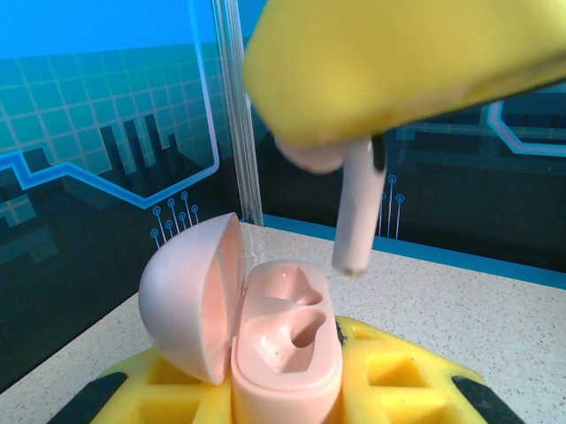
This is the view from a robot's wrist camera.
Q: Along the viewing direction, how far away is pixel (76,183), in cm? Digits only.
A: 51.1
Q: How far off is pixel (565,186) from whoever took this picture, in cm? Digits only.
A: 54.2
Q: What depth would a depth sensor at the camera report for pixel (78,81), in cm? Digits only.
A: 49.0
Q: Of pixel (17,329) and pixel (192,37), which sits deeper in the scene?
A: pixel (192,37)
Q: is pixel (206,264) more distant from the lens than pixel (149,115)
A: No
